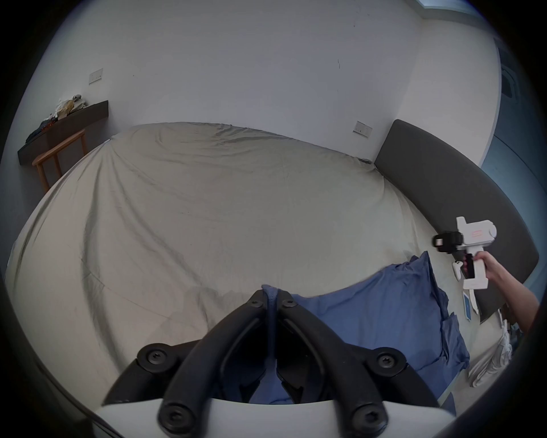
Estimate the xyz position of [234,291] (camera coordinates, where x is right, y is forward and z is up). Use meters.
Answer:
(-0.062, 0.239, -0.114)

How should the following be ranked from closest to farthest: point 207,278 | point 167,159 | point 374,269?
1. point 207,278
2. point 374,269
3. point 167,159

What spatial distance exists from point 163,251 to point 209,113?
99.2 cm

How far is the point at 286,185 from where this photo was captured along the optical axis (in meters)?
0.52

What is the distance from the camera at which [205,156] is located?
551 millimetres

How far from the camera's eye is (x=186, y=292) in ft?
0.70

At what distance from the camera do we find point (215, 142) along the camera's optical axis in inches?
26.53

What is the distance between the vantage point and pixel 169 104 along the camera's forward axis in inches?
29.45

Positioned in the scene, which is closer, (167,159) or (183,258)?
(183,258)

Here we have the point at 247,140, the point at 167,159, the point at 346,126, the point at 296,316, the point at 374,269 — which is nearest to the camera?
the point at 296,316

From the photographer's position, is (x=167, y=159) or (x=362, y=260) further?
(x=167, y=159)

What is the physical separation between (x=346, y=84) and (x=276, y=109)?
0.54 meters

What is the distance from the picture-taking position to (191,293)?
214 mm

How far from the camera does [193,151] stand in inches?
22.00

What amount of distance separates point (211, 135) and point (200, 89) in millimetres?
405

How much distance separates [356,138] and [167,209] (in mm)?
1355

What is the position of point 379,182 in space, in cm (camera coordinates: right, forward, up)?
(68.3, 89.0, 24.5)

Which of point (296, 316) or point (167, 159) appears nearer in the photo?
point (296, 316)

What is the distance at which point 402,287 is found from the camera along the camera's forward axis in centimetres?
30.8

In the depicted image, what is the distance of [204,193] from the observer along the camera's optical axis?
1.295ft

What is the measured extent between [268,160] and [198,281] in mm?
540

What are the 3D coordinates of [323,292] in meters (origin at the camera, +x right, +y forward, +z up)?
(0.093, 0.274, -0.135)

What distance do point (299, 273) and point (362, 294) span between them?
0.478 feet
